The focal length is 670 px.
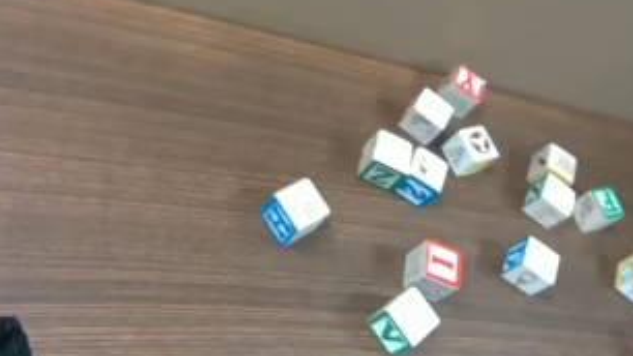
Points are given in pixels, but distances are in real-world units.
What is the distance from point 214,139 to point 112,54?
0.096 m

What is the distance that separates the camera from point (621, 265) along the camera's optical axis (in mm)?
588

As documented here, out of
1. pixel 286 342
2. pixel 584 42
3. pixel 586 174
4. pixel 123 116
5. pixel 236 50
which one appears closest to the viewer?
pixel 286 342

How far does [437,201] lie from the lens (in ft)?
1.793

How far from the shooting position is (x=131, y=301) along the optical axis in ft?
1.360

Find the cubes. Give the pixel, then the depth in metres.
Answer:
(406, 319), 0.447 metres

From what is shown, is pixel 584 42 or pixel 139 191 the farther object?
pixel 584 42

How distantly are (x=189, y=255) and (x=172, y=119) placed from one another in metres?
0.103

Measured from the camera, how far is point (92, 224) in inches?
16.78

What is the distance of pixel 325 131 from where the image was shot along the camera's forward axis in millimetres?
534

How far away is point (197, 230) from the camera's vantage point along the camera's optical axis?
17.79 inches

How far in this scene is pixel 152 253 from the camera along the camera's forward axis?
17.06 inches

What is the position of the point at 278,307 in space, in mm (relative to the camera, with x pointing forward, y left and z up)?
(449, 24, -83)

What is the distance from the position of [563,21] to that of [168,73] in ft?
1.103

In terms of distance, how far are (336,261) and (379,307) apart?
44 mm

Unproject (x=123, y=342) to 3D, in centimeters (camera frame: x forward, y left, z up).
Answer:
(40.1, 11.0, -9.3)

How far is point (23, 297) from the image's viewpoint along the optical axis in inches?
15.42

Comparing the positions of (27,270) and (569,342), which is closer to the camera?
(27,270)
